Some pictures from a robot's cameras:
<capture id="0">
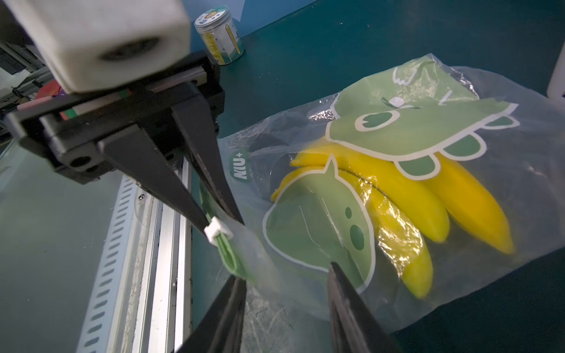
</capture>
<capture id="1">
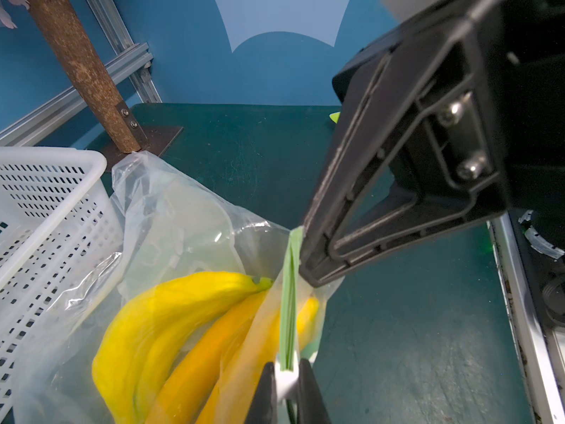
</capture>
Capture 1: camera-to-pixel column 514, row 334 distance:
202 mm
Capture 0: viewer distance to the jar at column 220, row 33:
472 mm
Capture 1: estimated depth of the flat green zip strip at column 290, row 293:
84 mm
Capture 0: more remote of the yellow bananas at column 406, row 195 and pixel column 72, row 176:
The yellow bananas at column 406, row 195
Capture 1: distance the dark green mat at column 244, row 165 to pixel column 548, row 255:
376 mm
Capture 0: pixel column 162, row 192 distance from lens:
109 mm
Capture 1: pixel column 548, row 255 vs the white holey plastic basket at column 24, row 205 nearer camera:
Pixel column 548, row 255
